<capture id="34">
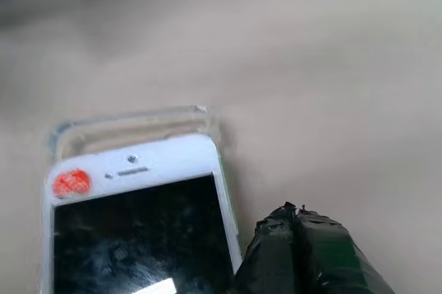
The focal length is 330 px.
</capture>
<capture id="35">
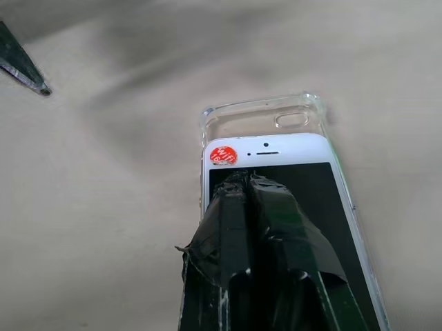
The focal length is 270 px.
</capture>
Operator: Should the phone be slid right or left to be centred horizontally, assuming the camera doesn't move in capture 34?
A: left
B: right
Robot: B
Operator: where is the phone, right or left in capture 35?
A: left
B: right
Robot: B
